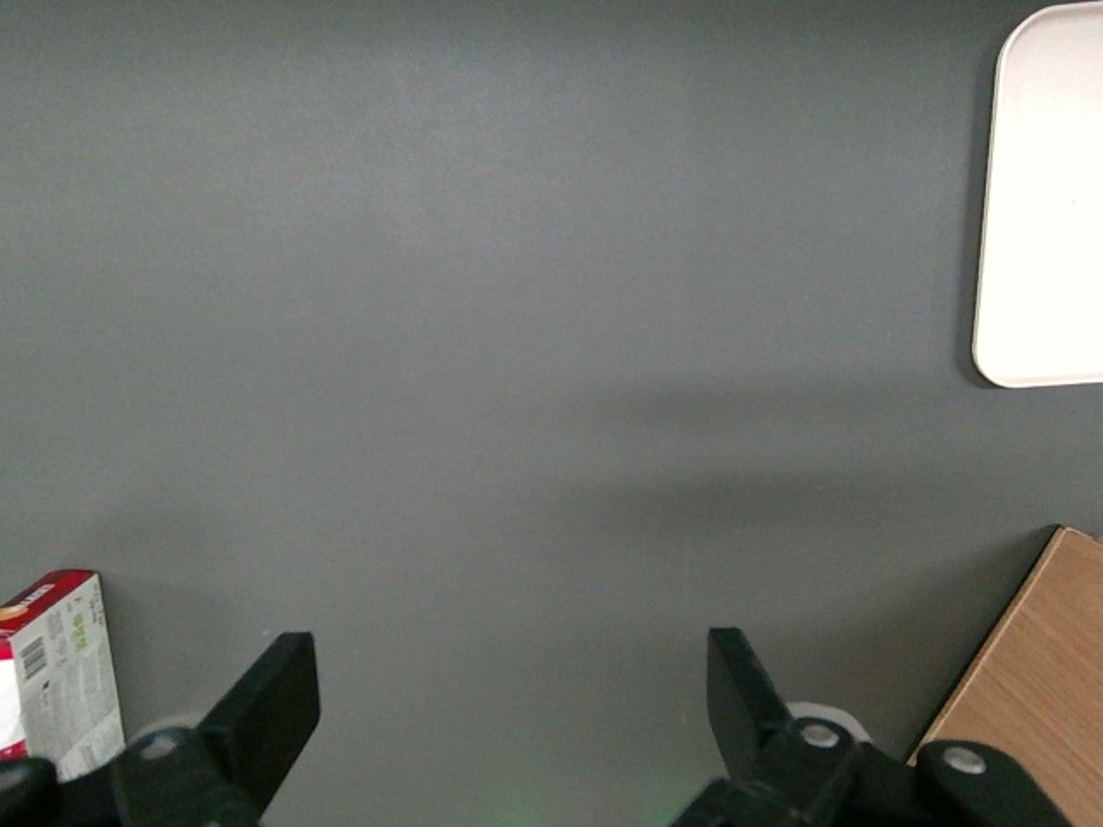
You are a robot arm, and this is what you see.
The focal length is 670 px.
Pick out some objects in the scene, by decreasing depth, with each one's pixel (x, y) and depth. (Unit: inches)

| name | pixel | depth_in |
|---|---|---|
| red and white box | [59, 702] | 22.1 |
| brown wooden box | [1033, 691] | 20.7 |
| white rectangular tray | [1040, 321] | 20.1 |

